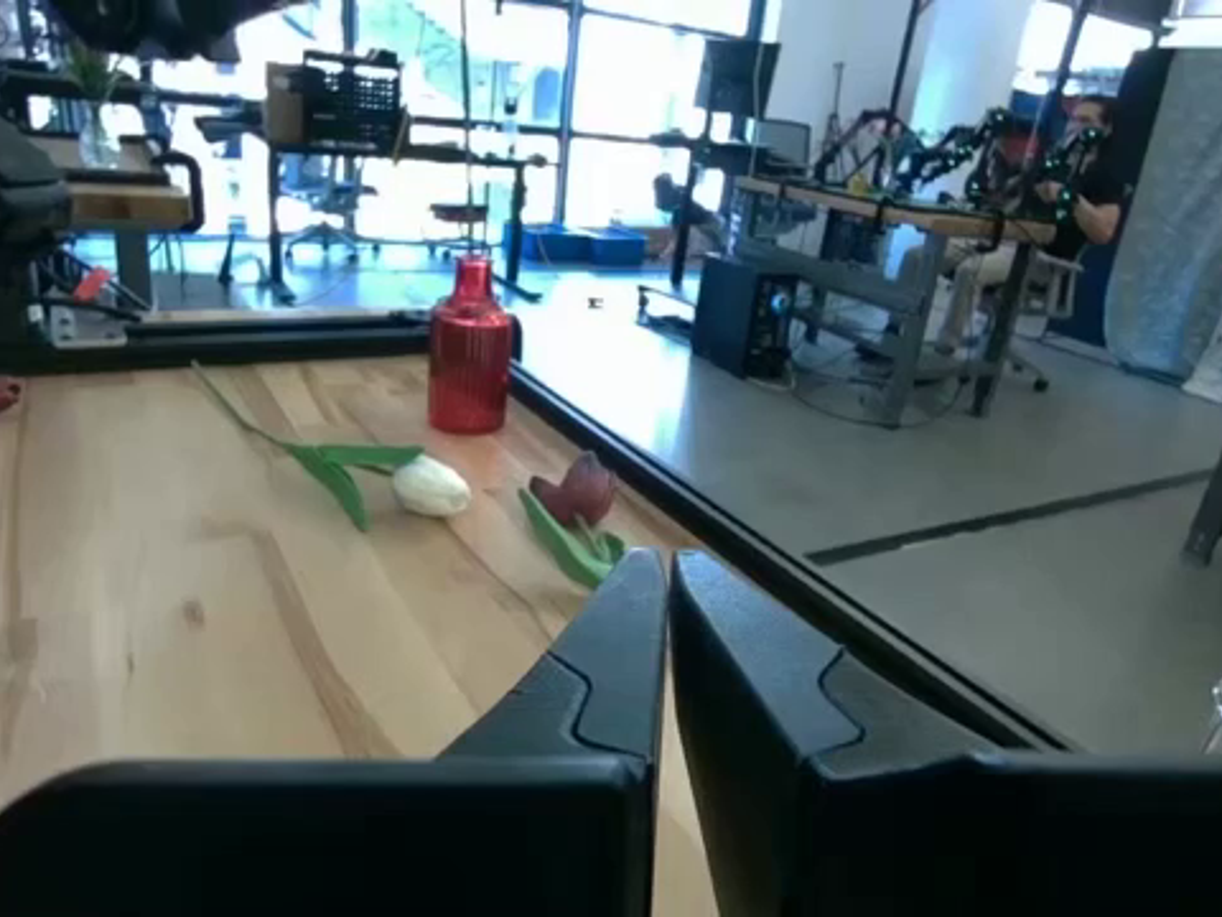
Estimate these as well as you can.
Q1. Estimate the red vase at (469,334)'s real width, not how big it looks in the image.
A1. Roughly 5.8 cm.

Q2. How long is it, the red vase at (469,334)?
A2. It's 12.8 cm long.

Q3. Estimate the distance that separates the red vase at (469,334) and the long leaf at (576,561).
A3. That's roughly 22.3 cm.

